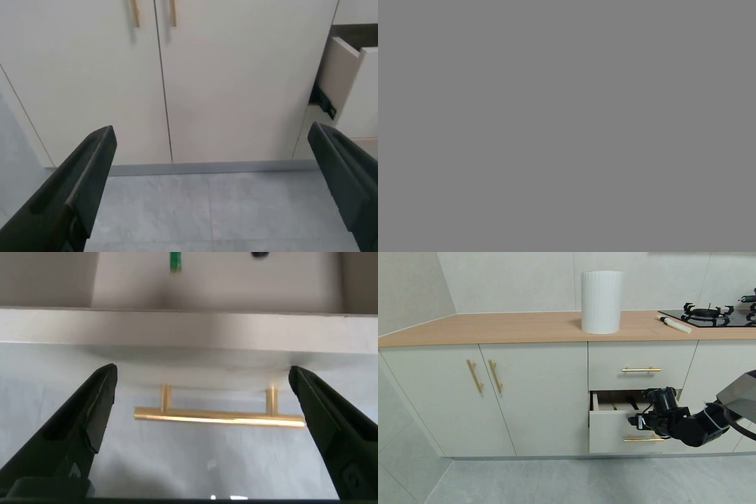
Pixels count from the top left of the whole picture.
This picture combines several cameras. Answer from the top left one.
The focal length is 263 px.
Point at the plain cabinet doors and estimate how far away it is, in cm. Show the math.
Location: (235, 77)
Endpoints: (163, 79), (314, 79)
Span in the image = 314 - 163 = 151 px
Physical span ~ 40.2 cm
Distance = focal length * physical span / span in the image = 263 * 40.2 / 151 = 70.0 cm
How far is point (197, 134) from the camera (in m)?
0.82
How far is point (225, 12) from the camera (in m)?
0.58
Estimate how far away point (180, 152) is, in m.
0.87
